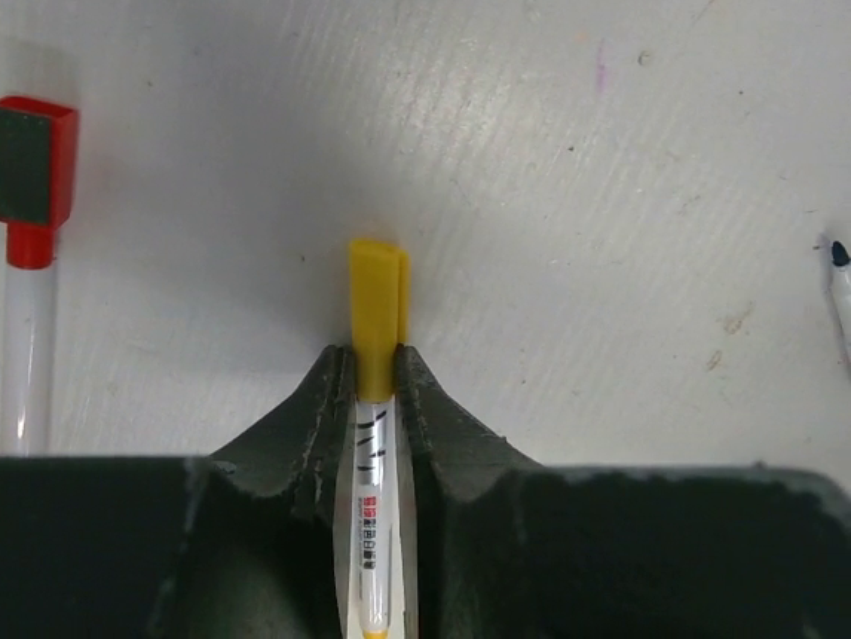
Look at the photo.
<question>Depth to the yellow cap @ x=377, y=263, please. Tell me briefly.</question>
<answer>The estimated depth of the yellow cap @ x=377, y=263 from the camera is 13.3 cm.</answer>
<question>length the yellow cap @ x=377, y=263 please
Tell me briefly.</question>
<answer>Taking its longest dimension, the yellow cap @ x=377, y=263 measures about 4.0 cm.</answer>
